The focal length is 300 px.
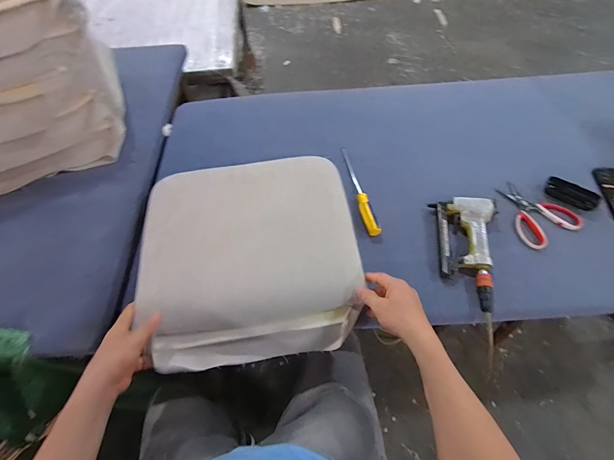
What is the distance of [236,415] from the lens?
40.83 inches

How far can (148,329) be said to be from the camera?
1.654ft

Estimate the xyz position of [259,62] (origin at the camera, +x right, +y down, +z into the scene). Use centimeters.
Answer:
(-37.2, -131.1, 235.0)

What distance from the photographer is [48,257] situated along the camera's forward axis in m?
0.628

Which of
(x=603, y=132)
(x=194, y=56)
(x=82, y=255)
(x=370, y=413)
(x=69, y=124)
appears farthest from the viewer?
(x=194, y=56)

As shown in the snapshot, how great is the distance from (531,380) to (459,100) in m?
1.098

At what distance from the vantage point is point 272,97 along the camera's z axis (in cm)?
94.4

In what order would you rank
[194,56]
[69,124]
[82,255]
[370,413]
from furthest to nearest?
[194,56] > [69,124] > [82,255] > [370,413]

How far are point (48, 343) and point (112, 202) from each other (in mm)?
323

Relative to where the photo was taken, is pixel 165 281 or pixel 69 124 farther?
pixel 69 124

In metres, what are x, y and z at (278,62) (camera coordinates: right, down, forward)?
(-0.224, -1.343, 2.401)

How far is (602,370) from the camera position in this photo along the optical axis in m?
1.068

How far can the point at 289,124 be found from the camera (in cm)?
93.9

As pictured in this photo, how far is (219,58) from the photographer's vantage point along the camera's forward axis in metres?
1.285

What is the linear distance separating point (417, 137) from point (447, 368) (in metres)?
0.671

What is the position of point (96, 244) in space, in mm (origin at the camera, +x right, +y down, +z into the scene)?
(-458, 32, 654)

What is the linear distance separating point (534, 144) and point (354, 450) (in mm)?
868

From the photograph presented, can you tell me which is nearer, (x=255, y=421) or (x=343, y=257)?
(x=343, y=257)

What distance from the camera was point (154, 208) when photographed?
65.9 cm

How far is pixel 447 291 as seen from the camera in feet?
1.993

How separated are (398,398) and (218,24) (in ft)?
5.905

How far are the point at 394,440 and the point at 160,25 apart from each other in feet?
6.967
